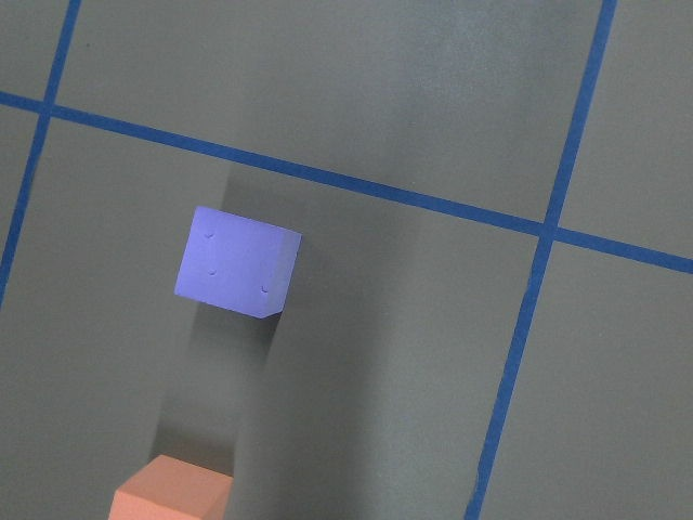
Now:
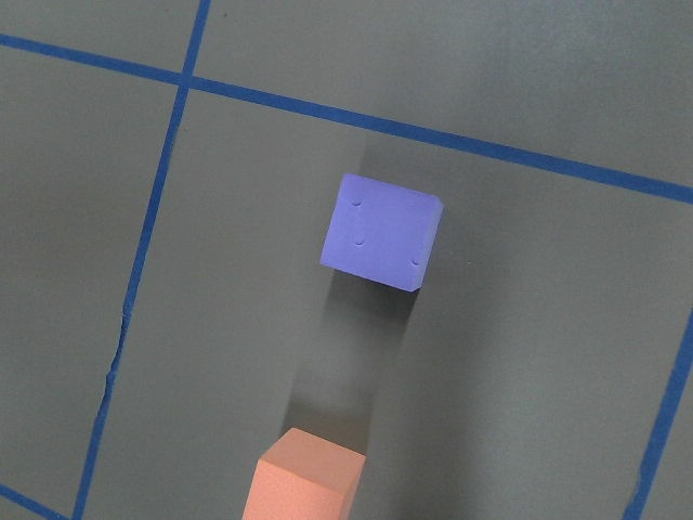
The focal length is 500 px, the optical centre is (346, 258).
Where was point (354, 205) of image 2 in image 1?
[207, 237]
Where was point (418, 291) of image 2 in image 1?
[278, 316]
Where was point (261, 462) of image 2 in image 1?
[119, 493]
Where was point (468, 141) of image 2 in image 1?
[322, 174]
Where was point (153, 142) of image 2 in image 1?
[12, 170]
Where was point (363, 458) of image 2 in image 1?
[230, 480]
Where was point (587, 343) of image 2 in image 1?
[430, 358]
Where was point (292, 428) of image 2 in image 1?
[160, 455]
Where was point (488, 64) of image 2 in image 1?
[339, 104]
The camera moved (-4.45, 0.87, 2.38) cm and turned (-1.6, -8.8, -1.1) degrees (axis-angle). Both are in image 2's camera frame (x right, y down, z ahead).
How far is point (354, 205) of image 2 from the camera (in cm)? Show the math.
In image 1: (207, 237)
Lens distortion: small
With the camera's turn undone = (207, 237) rotated by (1.6, 8.8, 1.1) degrees = (287, 222)
Parallax in x = 287 - 354 = -67 px
Pixels from centre = 287 - 346 = -59 px
Depth = (focal length * move right - pixels from centre * move ahead) / parallax = (500 * (-4.45) - (-59) * 2.38) / (-67) = (-2225 - (-140.42)) / (-67) = -2084.58 / (-67) = 31.1 cm
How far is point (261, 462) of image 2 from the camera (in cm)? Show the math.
In image 1: (119, 493)
Lens distortion: small
With the camera's turn undone = (119, 493) rotated by (1.6, 8.8, 1.1) degrees = (204, 461)
Parallax in x = 204 - 261 = -57 px
Pixels from centre = 204 - 346 = -142 px
Depth = (focal length * move right - pixels from centre * move ahead) / parallax = (500 * (-4.45) - (-142) * 2.38) / (-57) = (-2225 - (-337.96)) / (-57) = -1887.04 / (-57) = 33.1 cm
